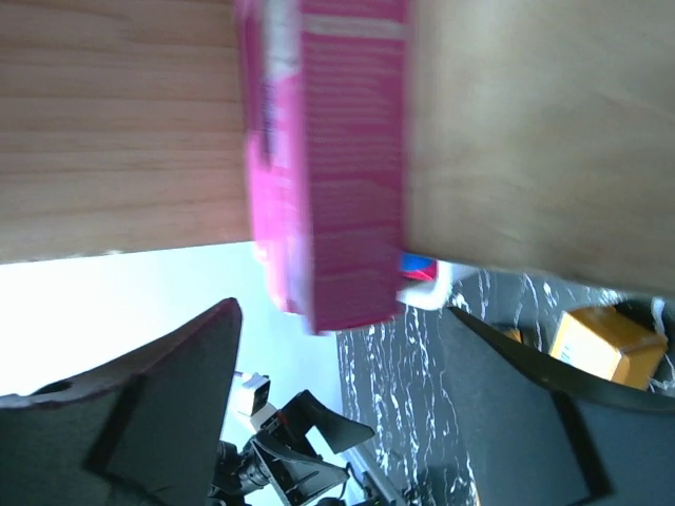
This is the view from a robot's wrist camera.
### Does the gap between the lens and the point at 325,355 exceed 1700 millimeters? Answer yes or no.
No

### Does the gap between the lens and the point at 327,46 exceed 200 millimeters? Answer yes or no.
No

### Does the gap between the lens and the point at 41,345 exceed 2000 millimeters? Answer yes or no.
No

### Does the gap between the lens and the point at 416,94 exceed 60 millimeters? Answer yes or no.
Yes

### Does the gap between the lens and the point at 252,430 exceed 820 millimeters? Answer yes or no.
No

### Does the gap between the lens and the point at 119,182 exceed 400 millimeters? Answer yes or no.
No

